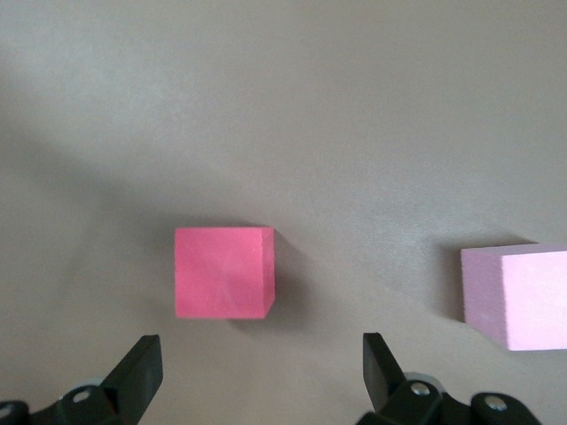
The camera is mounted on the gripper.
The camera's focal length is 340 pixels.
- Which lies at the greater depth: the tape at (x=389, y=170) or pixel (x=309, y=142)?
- Not in the image
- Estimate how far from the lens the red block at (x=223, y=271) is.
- 22.5 cm
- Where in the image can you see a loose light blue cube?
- Can't see any loose light blue cube
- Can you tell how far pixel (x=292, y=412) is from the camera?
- 27.4 cm
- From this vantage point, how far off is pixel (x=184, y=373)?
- 28.2 cm
